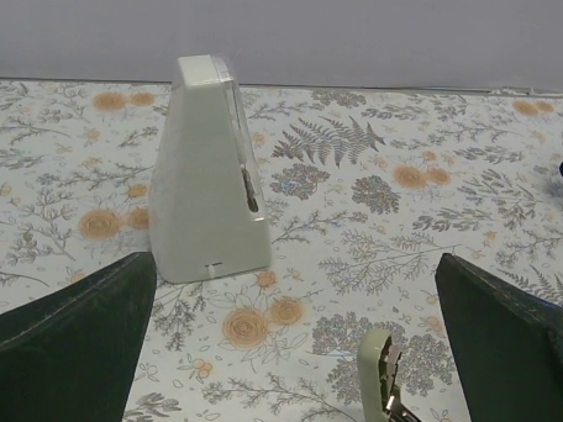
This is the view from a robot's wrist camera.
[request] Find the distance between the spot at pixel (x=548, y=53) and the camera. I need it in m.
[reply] Depth: 0.747 meters.
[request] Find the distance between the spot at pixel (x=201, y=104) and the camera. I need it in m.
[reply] Depth: 0.338 meters.
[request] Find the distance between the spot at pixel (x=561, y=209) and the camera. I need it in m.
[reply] Depth: 0.590 meters.
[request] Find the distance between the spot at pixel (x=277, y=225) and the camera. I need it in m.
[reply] Depth: 0.515 meters.
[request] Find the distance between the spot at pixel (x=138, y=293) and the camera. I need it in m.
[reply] Depth: 0.137 meters.
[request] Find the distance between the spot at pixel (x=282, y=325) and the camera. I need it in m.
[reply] Depth: 0.437 meters.
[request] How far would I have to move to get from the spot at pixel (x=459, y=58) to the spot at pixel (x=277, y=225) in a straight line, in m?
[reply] Best guess: 0.432 meters.
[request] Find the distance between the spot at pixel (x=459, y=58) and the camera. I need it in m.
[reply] Approximately 0.730 meters.
